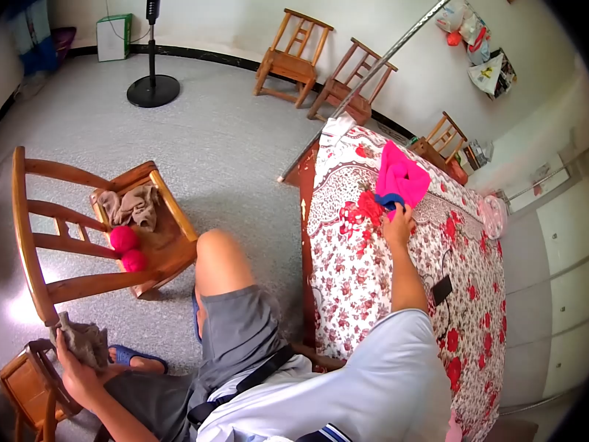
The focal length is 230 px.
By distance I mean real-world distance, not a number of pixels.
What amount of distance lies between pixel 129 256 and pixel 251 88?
1449mm

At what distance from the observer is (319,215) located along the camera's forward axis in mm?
815

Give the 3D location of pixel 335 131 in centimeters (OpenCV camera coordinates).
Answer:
(15.8, -33.6, 80.0)

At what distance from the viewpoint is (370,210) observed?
68.0cm

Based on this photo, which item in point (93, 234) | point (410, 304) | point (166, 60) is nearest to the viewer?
point (410, 304)

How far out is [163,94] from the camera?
3.576 feet

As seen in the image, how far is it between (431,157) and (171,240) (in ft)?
6.511

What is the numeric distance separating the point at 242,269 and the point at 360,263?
32.1 cm

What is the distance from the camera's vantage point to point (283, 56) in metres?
1.347

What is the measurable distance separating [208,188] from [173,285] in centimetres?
48.2

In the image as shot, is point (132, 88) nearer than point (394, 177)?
No

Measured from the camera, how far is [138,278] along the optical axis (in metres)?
0.441

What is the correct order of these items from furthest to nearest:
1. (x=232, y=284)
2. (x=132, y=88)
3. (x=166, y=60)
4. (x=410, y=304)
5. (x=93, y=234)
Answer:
(x=166, y=60)
(x=132, y=88)
(x=93, y=234)
(x=232, y=284)
(x=410, y=304)

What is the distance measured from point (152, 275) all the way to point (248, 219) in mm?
591

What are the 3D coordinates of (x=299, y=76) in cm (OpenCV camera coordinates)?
(5.1, -98.2, 132.1)

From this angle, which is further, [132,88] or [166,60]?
[166,60]

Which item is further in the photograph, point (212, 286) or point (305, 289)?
point (305, 289)

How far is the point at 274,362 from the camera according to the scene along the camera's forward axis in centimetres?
42.5

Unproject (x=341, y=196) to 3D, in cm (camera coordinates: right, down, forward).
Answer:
(15.3, -7.9, 72.0)

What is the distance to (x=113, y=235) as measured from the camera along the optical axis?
0.455 m

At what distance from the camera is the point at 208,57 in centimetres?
137.1

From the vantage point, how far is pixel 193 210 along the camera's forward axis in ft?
3.093

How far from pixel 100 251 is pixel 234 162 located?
0.814 meters
